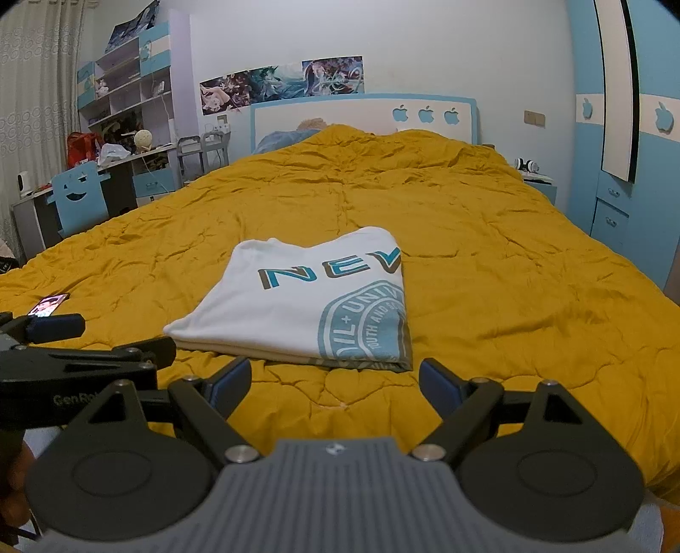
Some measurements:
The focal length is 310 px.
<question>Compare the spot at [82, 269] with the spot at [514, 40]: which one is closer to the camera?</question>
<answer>spot at [82, 269]</answer>
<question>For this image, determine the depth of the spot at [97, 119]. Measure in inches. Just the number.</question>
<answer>81.7</answer>
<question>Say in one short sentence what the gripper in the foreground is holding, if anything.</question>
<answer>The gripper in the foreground is open and isn't holding anything.</answer>
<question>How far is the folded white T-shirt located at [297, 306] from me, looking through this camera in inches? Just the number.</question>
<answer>13.2</answer>
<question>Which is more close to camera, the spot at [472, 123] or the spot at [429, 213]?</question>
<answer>spot at [429, 213]</answer>
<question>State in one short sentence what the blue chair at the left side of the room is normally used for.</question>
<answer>It is normally used for sitting on.</answer>
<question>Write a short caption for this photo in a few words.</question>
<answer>Gripper facing a garment on a bed</answer>
